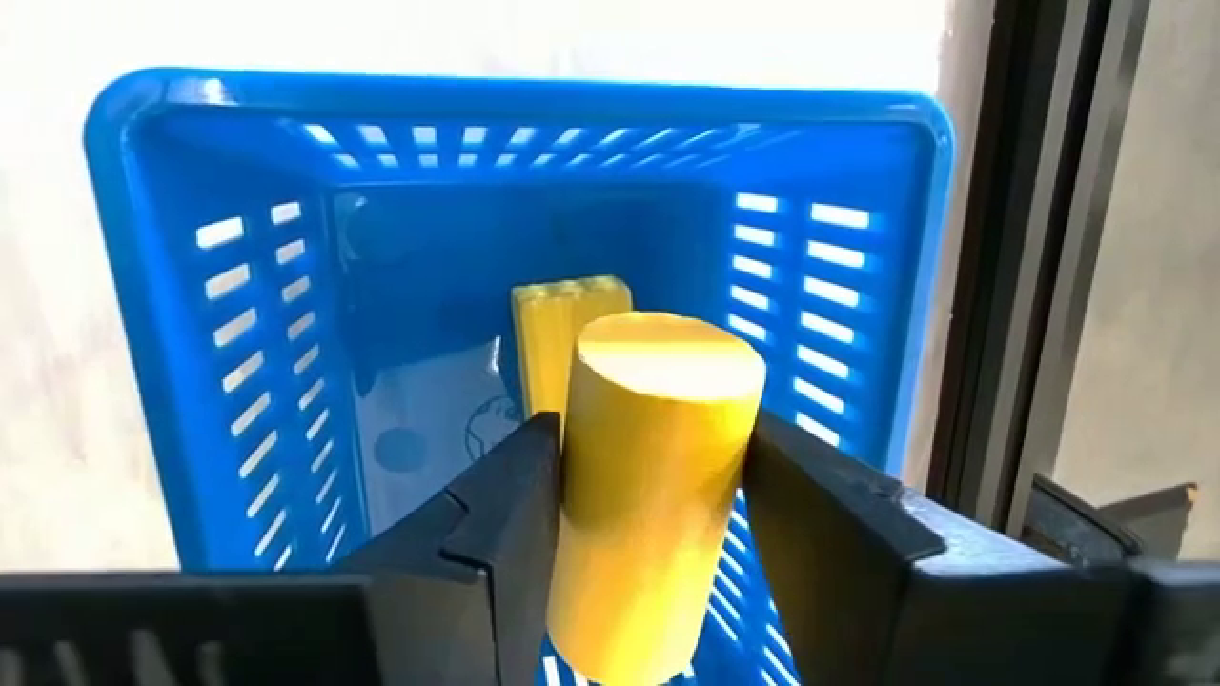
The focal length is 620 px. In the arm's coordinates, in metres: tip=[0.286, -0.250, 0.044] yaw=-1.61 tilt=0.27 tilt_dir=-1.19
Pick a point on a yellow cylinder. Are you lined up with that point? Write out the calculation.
Yellow cylinder: pixel (649, 484)
Going straight down, the gripper lands at: (665, 441)
Error right in the image ≈ -0.009 m
Error up in the image ≈ 0.003 m
Image right, in the arm's axes = (cos(yaw), sin(yaw)) = (cos(-1.61), sin(-1.61)) = (-0.039, -0.999)
Image up, in the arm's axes = (-sin(yaw), cos(yaw)) = (0.999, -0.039)
Move = error right × image right + error up × image up = -0.009 × (-0.039, -0.999) + 0.003 × (0.999, -0.039) = (0.003, 0.009) m
Target = tip + move = (0.286, -0.250) + (0.003, 0.009) = (0.289, -0.241) m
Distance to move = √(0.003² + 0.009²) = 0.009 m
Lined up (within 0.02 m)? 0.009 < 0.02, so yes
